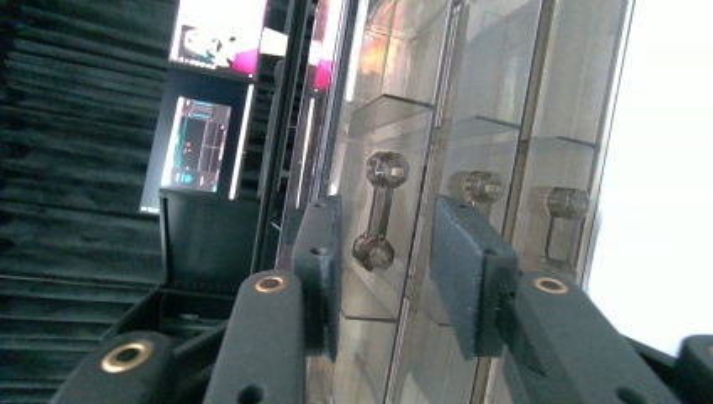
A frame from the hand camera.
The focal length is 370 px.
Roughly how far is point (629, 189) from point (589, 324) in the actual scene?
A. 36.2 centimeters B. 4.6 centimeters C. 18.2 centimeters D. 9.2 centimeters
D. 9.2 centimeters
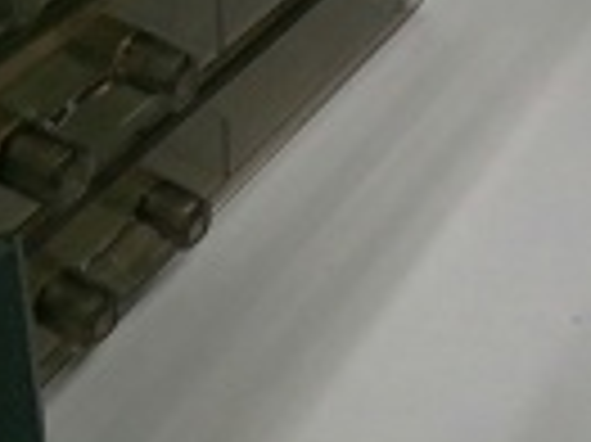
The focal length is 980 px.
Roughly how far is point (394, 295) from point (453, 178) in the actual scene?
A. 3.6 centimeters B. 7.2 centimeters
A. 3.6 centimeters
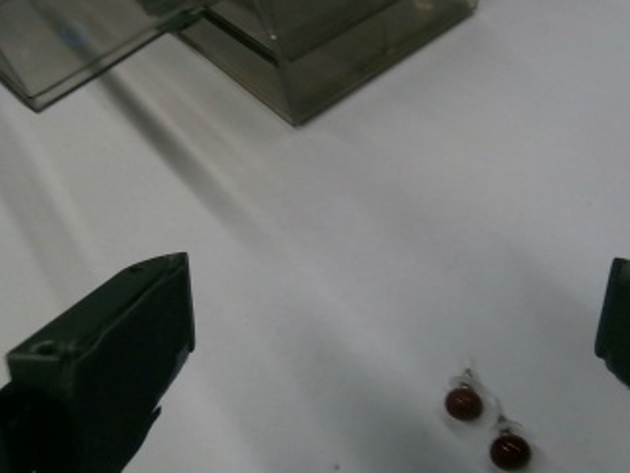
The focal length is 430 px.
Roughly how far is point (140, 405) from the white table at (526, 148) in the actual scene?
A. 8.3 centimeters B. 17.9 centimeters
B. 17.9 centimeters
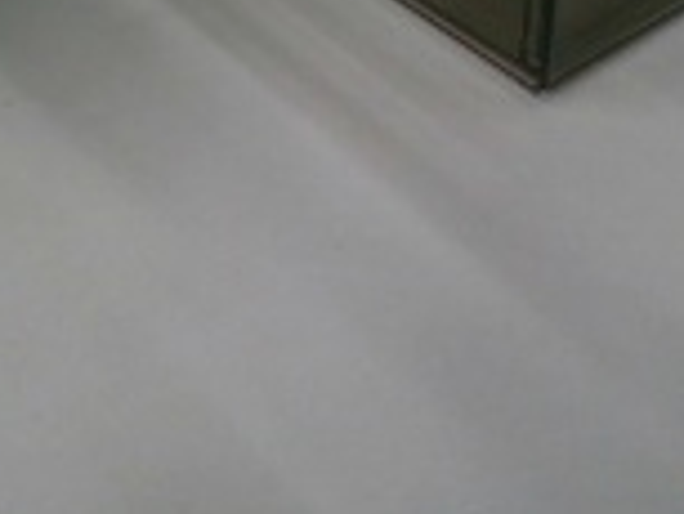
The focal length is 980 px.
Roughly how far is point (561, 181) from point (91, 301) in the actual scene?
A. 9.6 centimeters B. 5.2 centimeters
A. 9.6 centimeters
